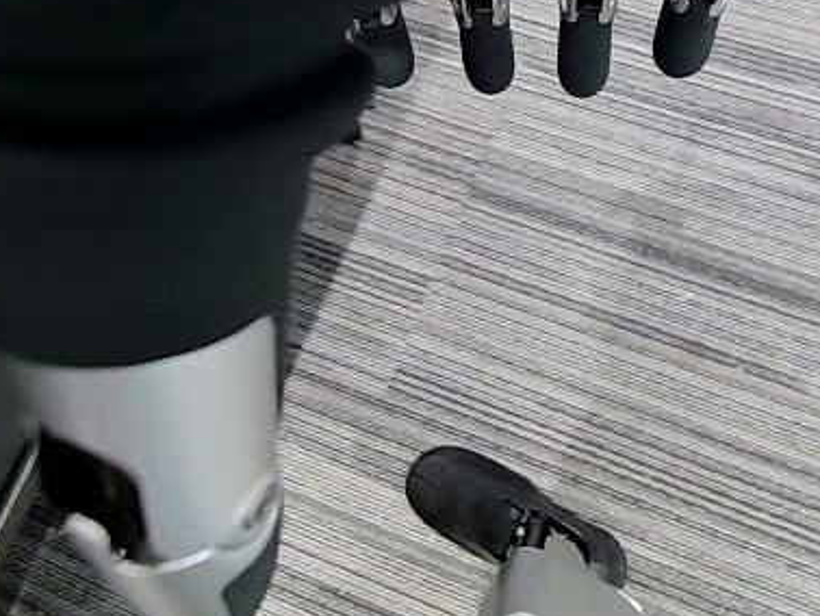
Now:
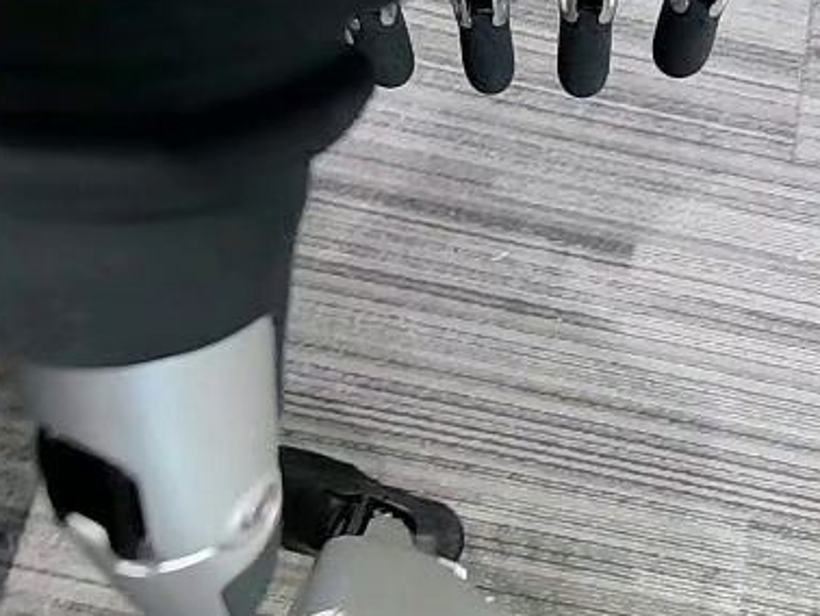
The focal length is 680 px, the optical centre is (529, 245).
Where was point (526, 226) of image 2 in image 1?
[713, 270]
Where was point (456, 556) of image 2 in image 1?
[620, 587]
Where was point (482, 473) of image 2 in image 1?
[649, 511]
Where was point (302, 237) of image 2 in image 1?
[499, 256]
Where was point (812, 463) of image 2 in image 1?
out of view
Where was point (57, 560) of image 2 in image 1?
hidden
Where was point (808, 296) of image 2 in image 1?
out of view
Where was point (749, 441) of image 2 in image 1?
out of view
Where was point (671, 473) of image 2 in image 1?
out of view
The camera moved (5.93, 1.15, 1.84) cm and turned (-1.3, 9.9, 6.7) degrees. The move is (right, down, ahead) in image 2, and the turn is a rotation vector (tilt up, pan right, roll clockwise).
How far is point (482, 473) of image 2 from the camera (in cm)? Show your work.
In image 1: (649, 511)
Lens distortion: small
Corrected for the turn = (649, 511) rotated by (1.3, -9.9, -6.7) degrees = (558, 480)
Disparity in x = 558 - 482 = 76 px
Pixels from centre = 558 - 529 = 29 px
Depth = (focal length * move right - pixels from centre * move ahead) / disparity = (680 * 5.93 - 29 * 1.84) / 76 = (4032.4 - 53.36) / 76 = 3979.04 / 76 = 52.4 cm
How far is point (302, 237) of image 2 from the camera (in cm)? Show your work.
In image 1: (499, 256)
Lens distortion: small
Corrected for the turn = (499, 256) rotated by (1.3, -9.9, -6.7) degrees = (380, 251)
Disparity in x = 380 - 302 = 78 px
Pixels from centre = 380 - 529 = -149 px
Depth = (focal length * move right - pixels from centre * move ahead) / disparity = (680 * 5.93 - (-149) * 1.84) / 78 = (4032.4 - (-274.16)) / 78 = 4306.56 / 78 = 55.2 cm
